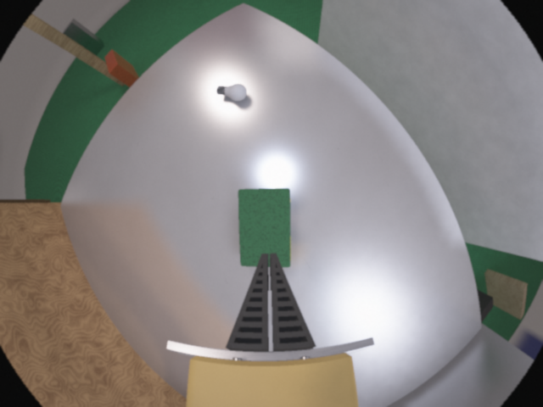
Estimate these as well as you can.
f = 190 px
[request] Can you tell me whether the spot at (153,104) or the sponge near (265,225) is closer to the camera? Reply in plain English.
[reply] Out of the spot at (153,104) and the sponge near (265,225), closest to the camera is the sponge near (265,225).
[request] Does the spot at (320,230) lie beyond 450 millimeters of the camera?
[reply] No.
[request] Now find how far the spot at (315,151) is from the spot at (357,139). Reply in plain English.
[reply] The real-world distance between the spot at (357,139) and the spot at (315,151) is approximately 72 millimeters.
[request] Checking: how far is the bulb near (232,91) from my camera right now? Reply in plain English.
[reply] In this image, the depth of the bulb near (232,91) is roughly 255 millimeters.
